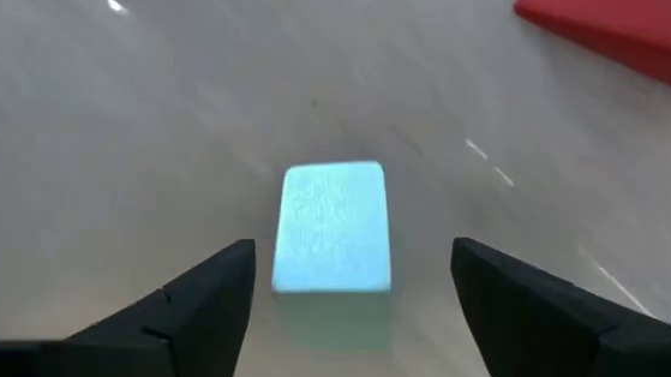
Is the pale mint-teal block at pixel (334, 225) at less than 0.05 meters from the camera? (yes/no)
no
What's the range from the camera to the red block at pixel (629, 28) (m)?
From the lens, the red block at pixel (629, 28) is about 0.098 meters away.
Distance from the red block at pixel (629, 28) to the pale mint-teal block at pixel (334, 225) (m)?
The pale mint-teal block at pixel (334, 225) and the red block at pixel (629, 28) are 0.090 meters apart.
